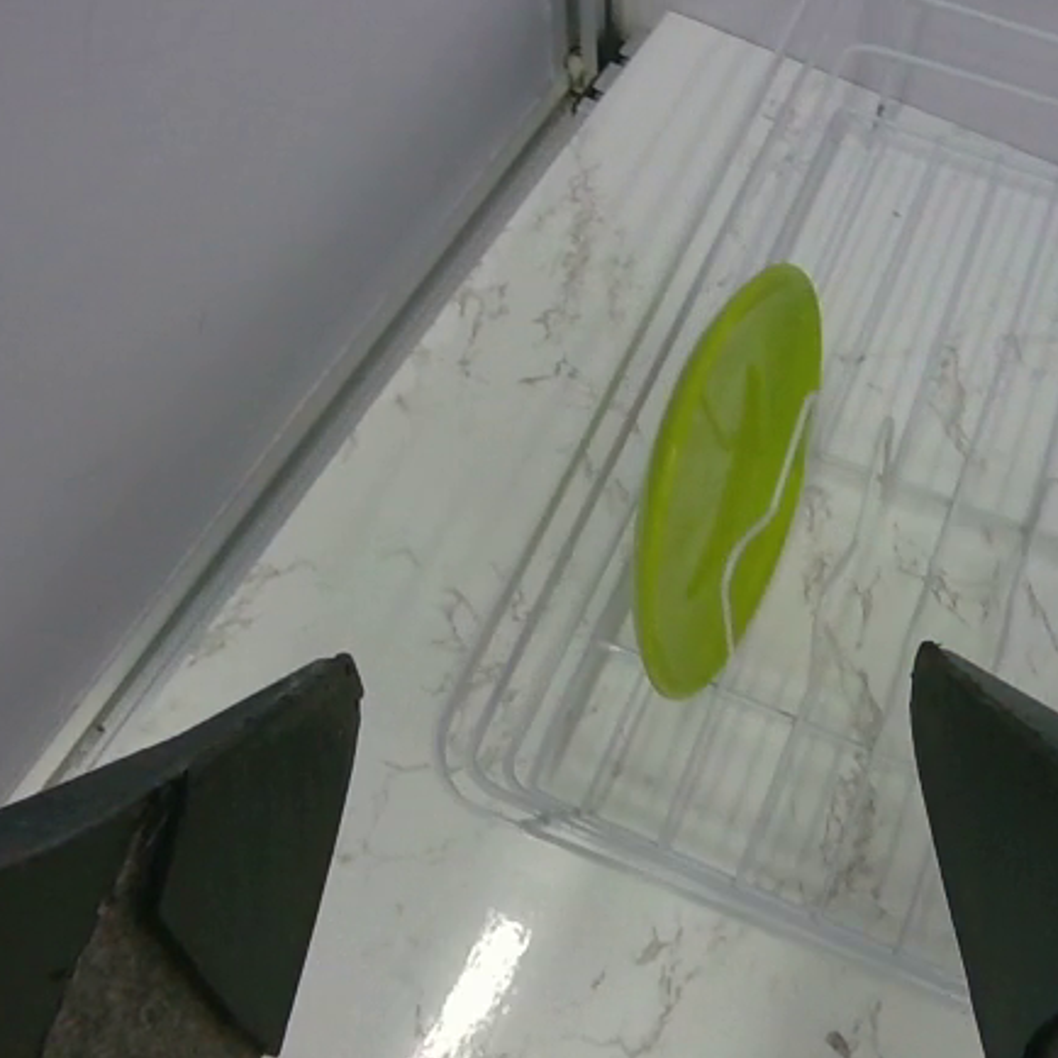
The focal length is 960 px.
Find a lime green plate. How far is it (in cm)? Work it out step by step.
Location: (734, 422)
Edge pixels: (662, 694), (785, 265)
Size in pixels = √((785 - 662)² + (694 - 265)²) = 446 px
Real size ≈ 14.2 cm
Depth = focal length × real size / size in pixels = 960 × 14.2 / 446 = 30.6 cm
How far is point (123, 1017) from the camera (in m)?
0.082
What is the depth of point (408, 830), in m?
0.360
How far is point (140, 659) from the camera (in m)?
0.405
